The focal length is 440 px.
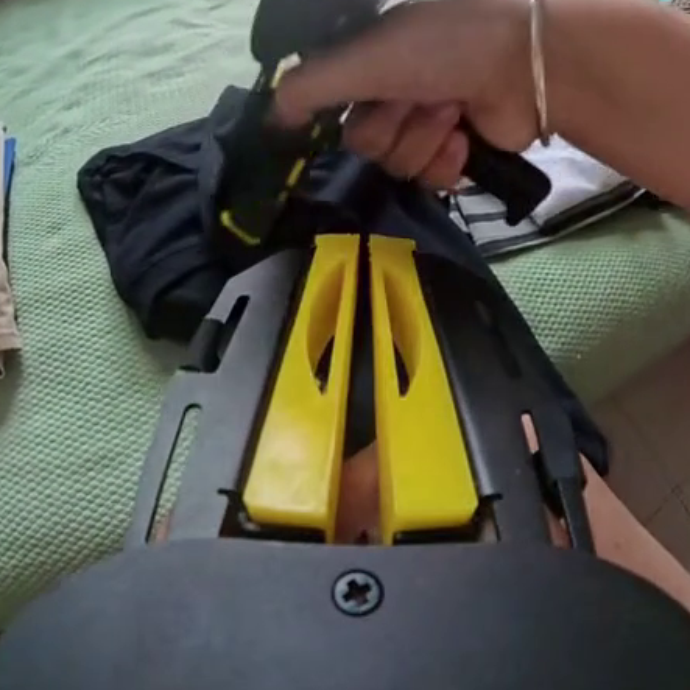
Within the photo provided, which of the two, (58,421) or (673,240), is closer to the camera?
(58,421)

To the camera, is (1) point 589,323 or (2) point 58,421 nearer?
(2) point 58,421

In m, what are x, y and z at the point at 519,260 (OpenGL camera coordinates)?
(0.197, 0.091, -0.461)

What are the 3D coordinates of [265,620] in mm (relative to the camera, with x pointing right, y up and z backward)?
(-10, -36, -51)

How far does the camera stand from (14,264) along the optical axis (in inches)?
16.56

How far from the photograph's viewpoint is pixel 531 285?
448 millimetres

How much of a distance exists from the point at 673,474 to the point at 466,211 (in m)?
0.933

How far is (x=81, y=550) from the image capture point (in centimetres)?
32.6

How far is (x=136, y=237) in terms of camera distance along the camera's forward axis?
1.458 feet

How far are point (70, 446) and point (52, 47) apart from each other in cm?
96.2

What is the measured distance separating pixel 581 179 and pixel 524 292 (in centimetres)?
17.3

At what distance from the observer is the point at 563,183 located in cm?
45.9

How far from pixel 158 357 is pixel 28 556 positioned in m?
0.228

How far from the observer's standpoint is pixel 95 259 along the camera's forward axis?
1.428 feet

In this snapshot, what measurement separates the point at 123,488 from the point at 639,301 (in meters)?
0.580

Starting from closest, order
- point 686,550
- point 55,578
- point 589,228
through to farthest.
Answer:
1. point 55,578
2. point 589,228
3. point 686,550

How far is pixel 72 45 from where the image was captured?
28.56 inches

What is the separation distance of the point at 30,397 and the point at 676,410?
4.362 ft

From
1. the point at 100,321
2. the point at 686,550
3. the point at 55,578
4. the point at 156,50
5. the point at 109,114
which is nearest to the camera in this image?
the point at 55,578

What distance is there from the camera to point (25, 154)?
1.723ft

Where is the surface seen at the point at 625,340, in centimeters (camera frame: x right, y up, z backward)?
(33.3, -0.6, -46.0)

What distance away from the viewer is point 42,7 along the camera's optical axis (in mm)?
894

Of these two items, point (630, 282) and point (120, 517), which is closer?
point (120, 517)
